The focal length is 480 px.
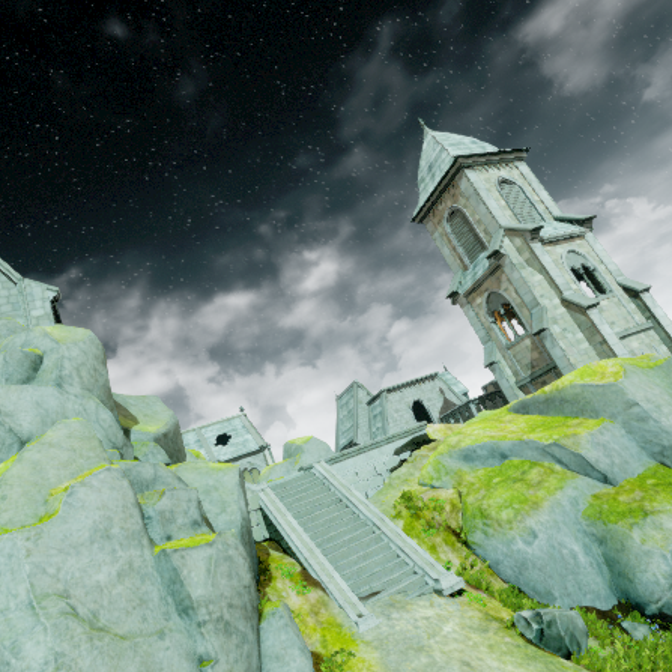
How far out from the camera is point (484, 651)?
442 inches

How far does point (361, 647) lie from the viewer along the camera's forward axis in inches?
446

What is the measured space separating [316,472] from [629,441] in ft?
35.2

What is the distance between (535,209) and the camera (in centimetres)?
2951

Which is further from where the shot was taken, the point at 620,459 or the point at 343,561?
the point at 620,459

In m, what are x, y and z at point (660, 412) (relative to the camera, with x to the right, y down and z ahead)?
(10.32, 2.45, 16.78)

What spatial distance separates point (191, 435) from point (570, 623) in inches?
2042

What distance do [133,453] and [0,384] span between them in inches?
144

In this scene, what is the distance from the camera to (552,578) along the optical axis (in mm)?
14139

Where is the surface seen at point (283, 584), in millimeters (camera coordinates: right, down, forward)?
(-1526, 6897, 13463)

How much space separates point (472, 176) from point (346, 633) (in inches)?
986

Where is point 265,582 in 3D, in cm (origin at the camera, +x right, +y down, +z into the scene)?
(-202, 684, 1338)

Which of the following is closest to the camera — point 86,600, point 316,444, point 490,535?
point 86,600

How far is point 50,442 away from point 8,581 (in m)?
2.89

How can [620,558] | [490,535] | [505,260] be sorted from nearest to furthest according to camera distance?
[620,558]
[490,535]
[505,260]

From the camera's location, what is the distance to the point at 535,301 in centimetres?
2602

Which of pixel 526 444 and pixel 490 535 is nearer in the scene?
pixel 490 535

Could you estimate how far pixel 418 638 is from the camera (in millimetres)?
11496

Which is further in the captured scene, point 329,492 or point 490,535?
point 329,492

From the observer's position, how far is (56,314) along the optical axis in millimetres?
18889

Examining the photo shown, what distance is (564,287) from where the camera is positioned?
25633 millimetres

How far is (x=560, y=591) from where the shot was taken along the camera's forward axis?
1408cm

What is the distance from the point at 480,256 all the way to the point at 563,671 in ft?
73.4
